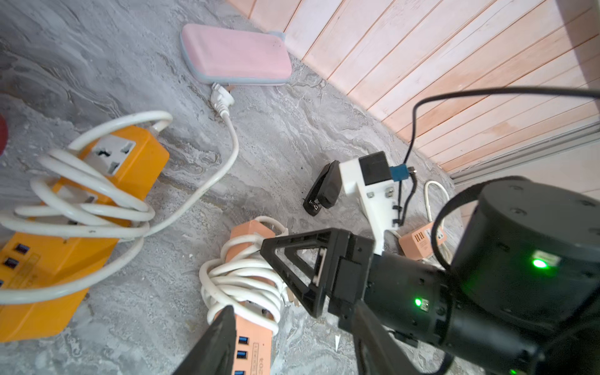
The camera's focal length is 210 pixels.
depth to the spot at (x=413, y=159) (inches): 23.8
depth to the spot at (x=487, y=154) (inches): 27.2
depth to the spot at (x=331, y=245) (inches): 6.3
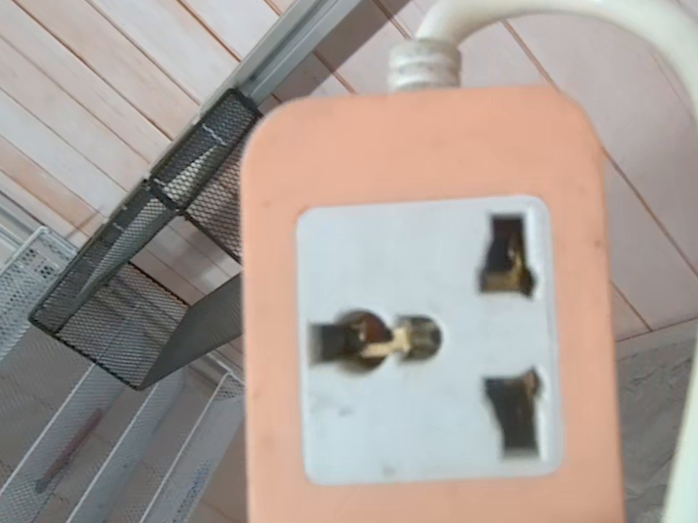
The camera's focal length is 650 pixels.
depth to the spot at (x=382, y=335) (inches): 3.0
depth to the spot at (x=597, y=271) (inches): 2.9
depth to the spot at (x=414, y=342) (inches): 3.0
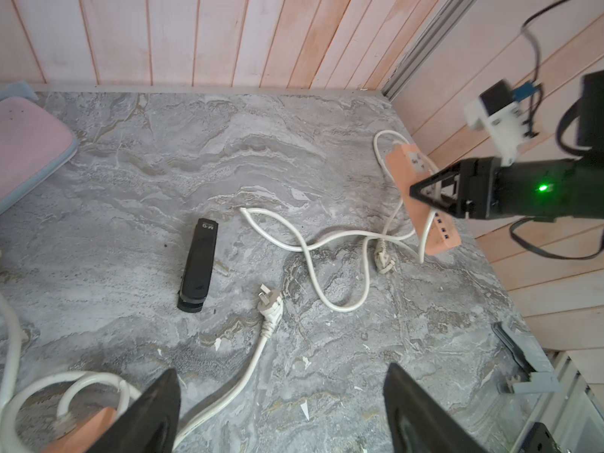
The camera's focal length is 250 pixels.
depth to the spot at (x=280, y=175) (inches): 16.9
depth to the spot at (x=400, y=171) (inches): 15.4
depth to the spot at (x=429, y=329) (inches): 17.4
